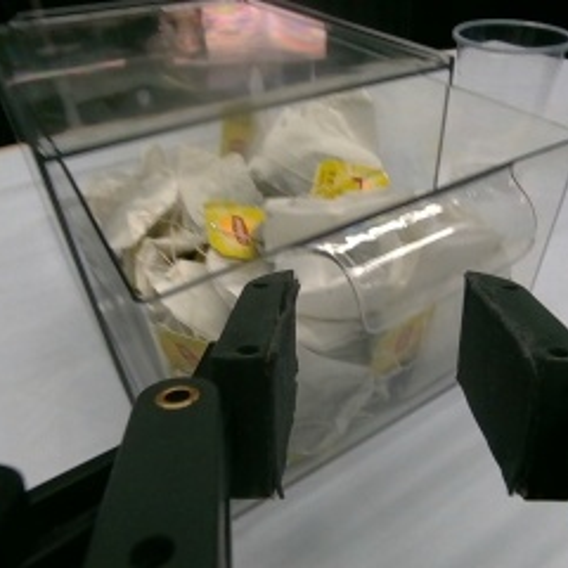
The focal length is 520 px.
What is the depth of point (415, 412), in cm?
20.9
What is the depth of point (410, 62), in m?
0.21
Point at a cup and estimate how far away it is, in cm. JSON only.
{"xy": [512, 50], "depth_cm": 28.4}
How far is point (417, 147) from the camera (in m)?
0.22
